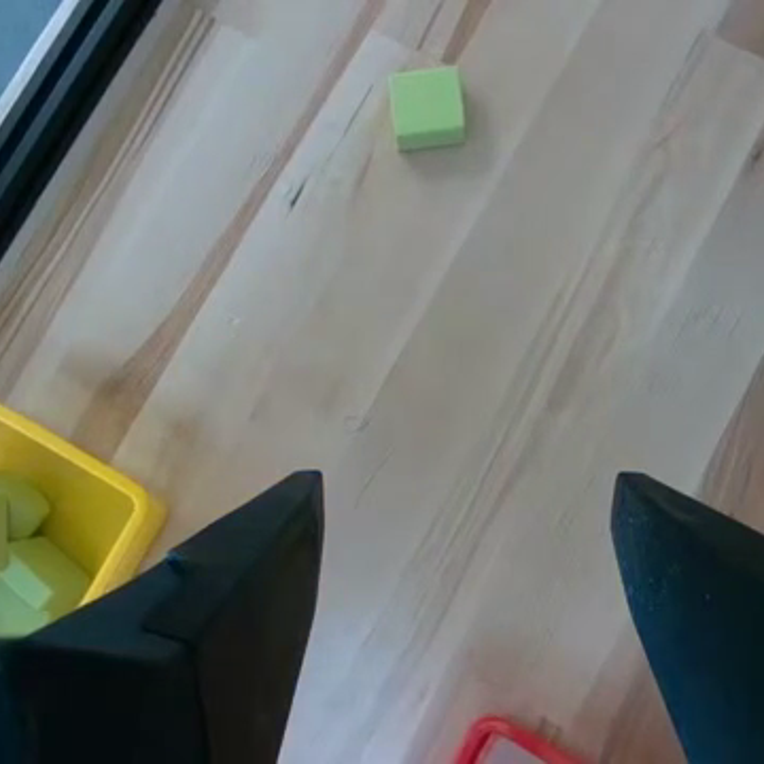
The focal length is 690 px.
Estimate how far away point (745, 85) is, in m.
0.306
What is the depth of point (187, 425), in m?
0.301
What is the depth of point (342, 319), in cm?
30.3
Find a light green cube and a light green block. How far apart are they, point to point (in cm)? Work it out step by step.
Light green cube: at (26, 506), depth ≈ 28.0 cm
Light green block: at (423, 92), depth ≈ 29.9 cm
Offset across the image ≈ 24.1 cm
Depth offset = 29.9 - 28.0 = 1.9 cm
Total distance = √(offset across the image² + depth offset²) = √(24.1² + 1.9²) = 24.2 cm
